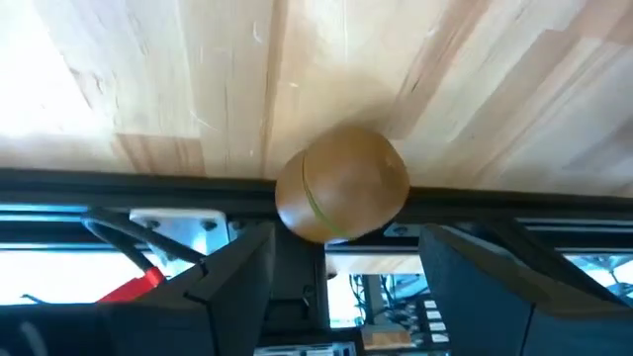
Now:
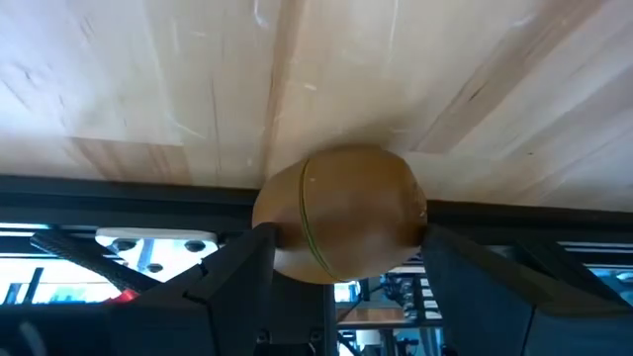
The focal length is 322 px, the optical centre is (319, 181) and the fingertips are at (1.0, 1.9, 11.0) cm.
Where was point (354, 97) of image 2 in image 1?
[327, 91]
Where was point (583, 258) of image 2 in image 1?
[550, 242]
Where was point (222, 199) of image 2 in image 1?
[229, 186]
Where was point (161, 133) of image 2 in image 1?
[185, 128]
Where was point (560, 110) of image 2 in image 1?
[480, 98]
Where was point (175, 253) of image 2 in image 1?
[192, 233]
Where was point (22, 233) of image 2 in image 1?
[72, 218]
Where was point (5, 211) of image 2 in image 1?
[60, 197]
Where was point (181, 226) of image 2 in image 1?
[198, 207]
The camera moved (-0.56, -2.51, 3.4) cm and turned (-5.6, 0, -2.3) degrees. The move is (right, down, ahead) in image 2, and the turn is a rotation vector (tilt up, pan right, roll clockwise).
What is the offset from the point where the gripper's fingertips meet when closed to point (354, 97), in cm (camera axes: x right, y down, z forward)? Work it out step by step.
In image 1: (327, 91)
Lens distortion: small
Corrected for the turn = (327, 91) rotated by (5.6, 0, 2.3) degrees = (332, 56)
Shift in y = 56 - 97 = -41 px
Pixels from centre = 56 - 181 = -125 px
Depth = (focal length * move down - pixels from centre * move ahead) / shift = (322 * (-2.51) - (-125) * 3.4) / (-41) = (-808.22 - (-425)) / (-41) = -383.22 / (-41) = 9.3 cm
Right of the camera = (x - centre x) * depth / focal length = (354 - 319) * 9.3 / 322 = 1.0 cm
Down from the camera = (y - centre y) * depth / focal length = (97 - 181) * 9.3 / 322 = -2.4 cm
From the fingertips = (right, down, depth) - fingertips = (1.0, -2.4, 9.3) - (1.0, 1.9, 11.0) = (0.0, -4.3, -1.7) cm
Between the fingers? no
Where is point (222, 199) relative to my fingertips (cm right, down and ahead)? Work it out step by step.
In image 1: (229, 186)
Lens distortion: small
Corrected for the turn = (229, 186) rotated by (5.6, 0, 2.3) degrees = (229, 151)
Shift in y = 151 - 199 = -48 px
Pixels from centre = 151 - 181 = -30 px
Depth = (focal length * move down - pixels from centre * move ahead) / shift = (322 * (-2.51) - (-30) * 3.4) / (-48) = (-808.22 - (-102)) / (-48) = -706.22 / (-48) = 14.7 cm
Right of the camera = (x - centre x) * depth / focal length = (222 - 319) * 14.7 / 322 = -4.4 cm
Down from the camera = (y - centre y) * depth / focal length = (199 - 181) * 14.7 / 322 = 0.8 cm
From the fingertips = (right, down, depth) - fingertips = (-4.4, 0.8, 14.7) - (1.0, 1.9, 11.0) = (-5.4, -1.1, 3.7) cm
Between the fingers? no
